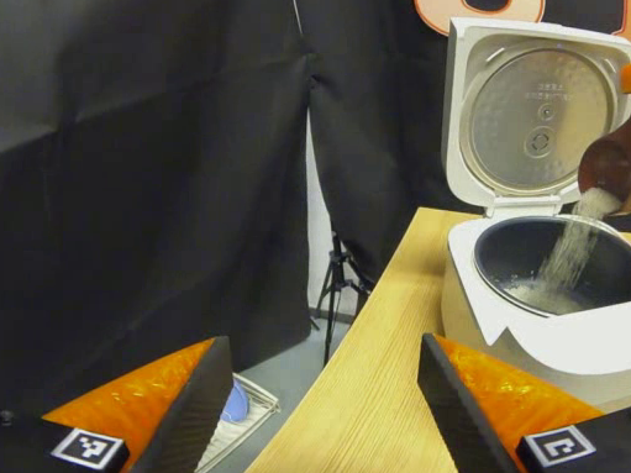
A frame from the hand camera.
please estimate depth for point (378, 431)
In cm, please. Approximately 36.1 cm.
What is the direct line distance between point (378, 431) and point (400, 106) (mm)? Approximately 824 mm.
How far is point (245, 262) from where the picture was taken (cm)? Approximately 88.9 cm.
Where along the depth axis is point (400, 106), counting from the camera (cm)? Approximately 91.2 cm.
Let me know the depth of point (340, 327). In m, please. Approximately 1.451 m.
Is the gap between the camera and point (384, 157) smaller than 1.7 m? Yep.
